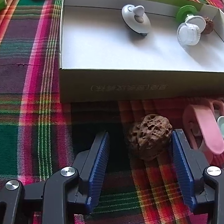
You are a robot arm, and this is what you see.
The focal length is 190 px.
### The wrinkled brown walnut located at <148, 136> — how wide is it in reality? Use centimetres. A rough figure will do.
Approx. 3 centimetres

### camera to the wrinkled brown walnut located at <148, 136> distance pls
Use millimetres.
Approx. 113 millimetres

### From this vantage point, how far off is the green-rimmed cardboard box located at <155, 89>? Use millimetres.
Approx. 150 millimetres

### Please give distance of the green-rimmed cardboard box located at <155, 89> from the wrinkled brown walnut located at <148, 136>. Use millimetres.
Approx. 47 millimetres

